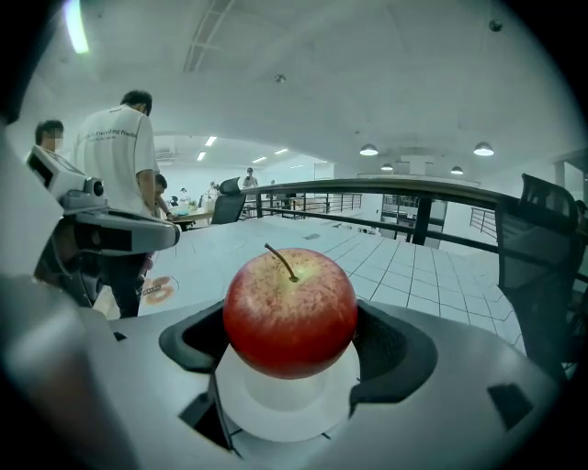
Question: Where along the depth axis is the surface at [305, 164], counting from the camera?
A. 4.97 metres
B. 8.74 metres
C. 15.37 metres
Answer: A

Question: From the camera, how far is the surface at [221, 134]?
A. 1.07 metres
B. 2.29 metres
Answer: B

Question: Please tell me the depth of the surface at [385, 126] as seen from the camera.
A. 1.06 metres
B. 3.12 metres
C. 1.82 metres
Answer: B

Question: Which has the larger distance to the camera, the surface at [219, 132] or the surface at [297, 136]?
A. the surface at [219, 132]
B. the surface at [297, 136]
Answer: B

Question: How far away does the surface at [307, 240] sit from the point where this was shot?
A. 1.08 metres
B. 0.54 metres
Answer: B

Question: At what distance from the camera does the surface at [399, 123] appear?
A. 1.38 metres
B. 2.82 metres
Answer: B

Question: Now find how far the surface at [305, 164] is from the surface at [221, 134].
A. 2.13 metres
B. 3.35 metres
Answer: B

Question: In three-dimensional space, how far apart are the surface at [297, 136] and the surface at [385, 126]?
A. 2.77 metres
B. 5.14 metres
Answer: A

